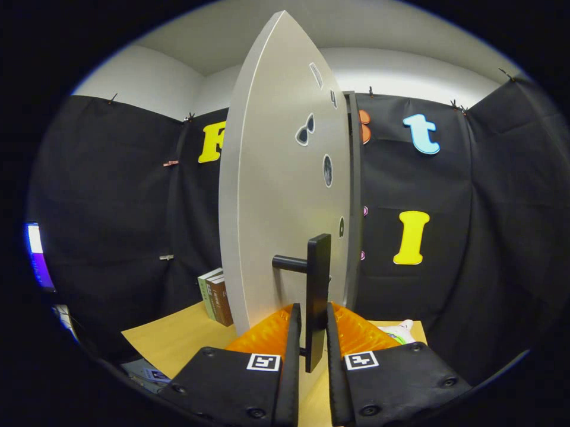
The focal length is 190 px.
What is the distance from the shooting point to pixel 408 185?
2.441 feet

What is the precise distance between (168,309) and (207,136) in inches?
52.09

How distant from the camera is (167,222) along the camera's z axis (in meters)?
1.11

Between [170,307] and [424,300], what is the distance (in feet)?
5.17

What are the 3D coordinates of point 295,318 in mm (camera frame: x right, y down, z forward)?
(5, 80, 112)

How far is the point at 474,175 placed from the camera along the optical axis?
0.60 meters

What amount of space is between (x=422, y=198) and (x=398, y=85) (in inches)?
29.99

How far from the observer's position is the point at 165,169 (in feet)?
3.58

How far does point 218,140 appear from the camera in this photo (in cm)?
104.4

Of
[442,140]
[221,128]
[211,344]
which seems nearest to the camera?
[211,344]

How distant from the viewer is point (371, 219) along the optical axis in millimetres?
804

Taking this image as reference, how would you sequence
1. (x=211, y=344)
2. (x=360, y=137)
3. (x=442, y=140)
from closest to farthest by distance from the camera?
(x=360, y=137)
(x=211, y=344)
(x=442, y=140)

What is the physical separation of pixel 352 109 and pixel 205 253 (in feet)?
3.67

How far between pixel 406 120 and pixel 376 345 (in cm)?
103.5

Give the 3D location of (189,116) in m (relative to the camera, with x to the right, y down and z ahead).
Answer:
(-0.747, -0.829, 1.158)

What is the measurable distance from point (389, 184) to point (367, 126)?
1.120ft

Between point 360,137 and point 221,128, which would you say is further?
point 221,128

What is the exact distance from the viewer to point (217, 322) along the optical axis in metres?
0.70

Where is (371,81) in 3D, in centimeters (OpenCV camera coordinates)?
(44.3, -87.1, 76.9)

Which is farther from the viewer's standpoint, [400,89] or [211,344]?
[400,89]

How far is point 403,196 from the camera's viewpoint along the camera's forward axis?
2.475 ft

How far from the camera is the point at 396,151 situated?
0.75 meters
